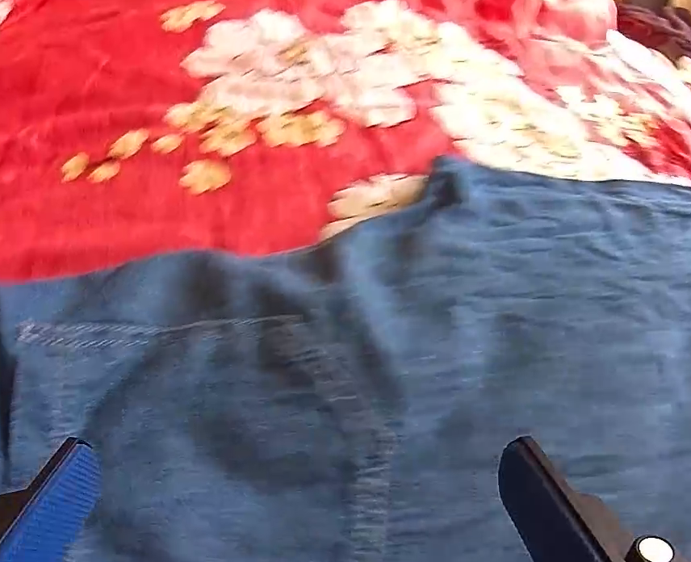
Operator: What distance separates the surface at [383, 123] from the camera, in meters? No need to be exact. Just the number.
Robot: 0.29
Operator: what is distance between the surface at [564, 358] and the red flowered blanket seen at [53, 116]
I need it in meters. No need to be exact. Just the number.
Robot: 0.31
